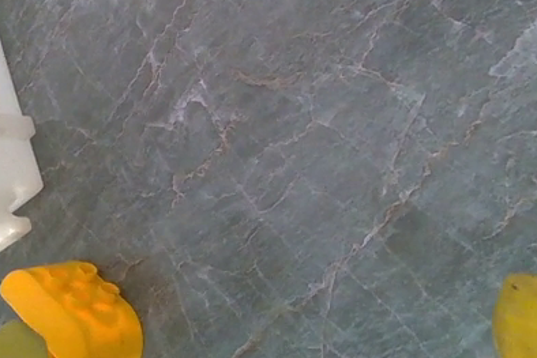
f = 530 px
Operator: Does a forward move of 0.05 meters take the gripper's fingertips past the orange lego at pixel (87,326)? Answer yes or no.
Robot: no
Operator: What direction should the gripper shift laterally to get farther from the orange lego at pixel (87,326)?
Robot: right
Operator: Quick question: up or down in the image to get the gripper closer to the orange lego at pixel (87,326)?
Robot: down
